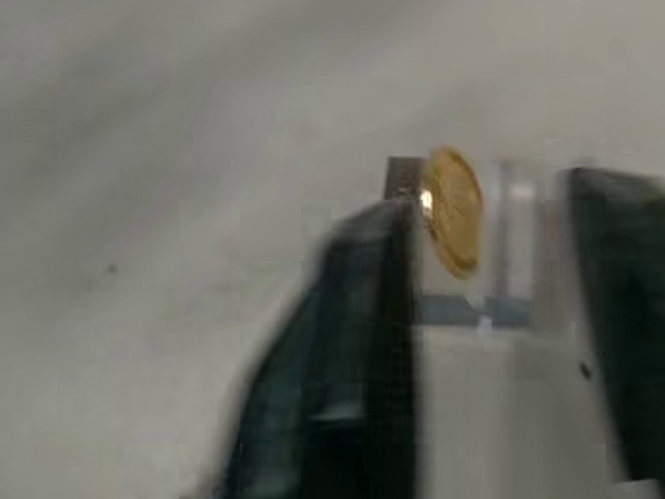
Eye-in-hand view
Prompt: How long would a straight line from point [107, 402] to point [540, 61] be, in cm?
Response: 11.1 cm

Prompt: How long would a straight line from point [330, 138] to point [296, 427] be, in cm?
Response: 9.8 cm

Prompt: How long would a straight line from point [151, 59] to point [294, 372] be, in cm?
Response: 12.5 cm

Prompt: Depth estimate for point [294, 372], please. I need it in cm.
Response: 7.3 cm

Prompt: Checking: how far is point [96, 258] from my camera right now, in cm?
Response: 15.1 cm

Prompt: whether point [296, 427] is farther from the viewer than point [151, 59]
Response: no

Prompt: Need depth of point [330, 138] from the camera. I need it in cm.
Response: 15.9 cm

